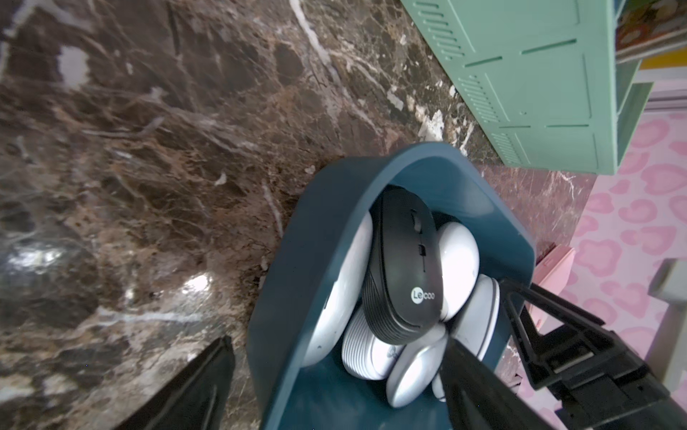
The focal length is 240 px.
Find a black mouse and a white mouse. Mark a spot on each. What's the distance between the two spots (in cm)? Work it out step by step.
Black mouse: pixel (404, 284), depth ≈ 14.1 cm
White mouse: pixel (459, 249), depth ≈ 18.9 cm
Offset in the image plane ≈ 5.8 cm
Depth offset = 18.9 − 14.1 = 4.8 cm
Total distance = √(offset in the image plane² + depth offset²) = √(5.8² + 4.8²) = 7.5 cm
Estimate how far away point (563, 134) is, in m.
0.19
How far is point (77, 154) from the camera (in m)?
0.09
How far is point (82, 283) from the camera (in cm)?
9.7
